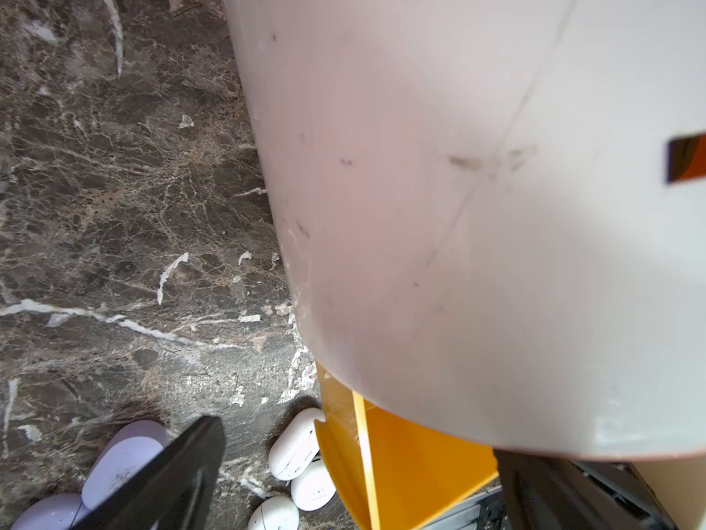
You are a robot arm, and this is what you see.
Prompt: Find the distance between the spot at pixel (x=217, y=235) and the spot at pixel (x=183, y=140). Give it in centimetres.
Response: Approx. 6.8 centimetres.

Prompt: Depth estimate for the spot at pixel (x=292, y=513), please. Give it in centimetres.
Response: Approx. 29.6 centimetres.

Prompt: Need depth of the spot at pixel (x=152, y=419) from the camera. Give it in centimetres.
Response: Approx. 24.4 centimetres.

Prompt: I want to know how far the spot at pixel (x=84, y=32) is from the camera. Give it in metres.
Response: Approx. 0.188 metres.

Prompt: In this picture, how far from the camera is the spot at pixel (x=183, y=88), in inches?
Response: Approx. 8.4 inches.

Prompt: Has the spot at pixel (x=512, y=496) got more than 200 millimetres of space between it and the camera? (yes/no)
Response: No.

